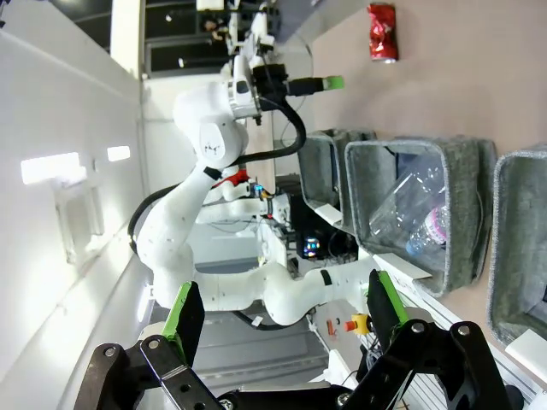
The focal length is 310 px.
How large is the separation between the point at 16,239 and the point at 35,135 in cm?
83.0

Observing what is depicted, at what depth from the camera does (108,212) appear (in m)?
3.214

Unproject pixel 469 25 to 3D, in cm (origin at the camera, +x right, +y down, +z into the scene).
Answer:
(26.8, -26.0, 31.7)

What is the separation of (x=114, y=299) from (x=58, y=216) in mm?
1256

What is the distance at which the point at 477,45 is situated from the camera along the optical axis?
317mm

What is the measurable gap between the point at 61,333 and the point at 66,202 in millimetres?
1110

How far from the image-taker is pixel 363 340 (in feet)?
3.332

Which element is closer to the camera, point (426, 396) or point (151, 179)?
point (426, 396)

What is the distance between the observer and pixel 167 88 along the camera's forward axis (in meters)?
4.790

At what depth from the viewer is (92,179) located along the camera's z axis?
2.858 metres

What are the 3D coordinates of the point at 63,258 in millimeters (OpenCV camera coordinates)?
(-1748, 387, 2094)

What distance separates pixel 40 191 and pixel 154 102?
338.3 cm

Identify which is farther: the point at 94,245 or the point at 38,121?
the point at 94,245

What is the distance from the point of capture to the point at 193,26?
4.511m

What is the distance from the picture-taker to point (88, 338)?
223.1 centimetres

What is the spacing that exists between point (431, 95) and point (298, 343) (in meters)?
3.220

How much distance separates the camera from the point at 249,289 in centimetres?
80.9

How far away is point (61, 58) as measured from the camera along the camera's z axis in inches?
81.88

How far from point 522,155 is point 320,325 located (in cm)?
309.4

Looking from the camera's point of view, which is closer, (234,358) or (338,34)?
(338,34)

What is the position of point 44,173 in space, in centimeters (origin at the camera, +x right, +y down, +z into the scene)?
(-182.0, -29.0, 192.2)

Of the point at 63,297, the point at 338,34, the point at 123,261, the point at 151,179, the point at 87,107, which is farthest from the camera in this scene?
the point at 151,179

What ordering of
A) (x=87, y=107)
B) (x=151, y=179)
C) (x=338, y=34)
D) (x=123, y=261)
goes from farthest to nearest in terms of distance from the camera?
(x=151, y=179) → (x=123, y=261) → (x=87, y=107) → (x=338, y=34)
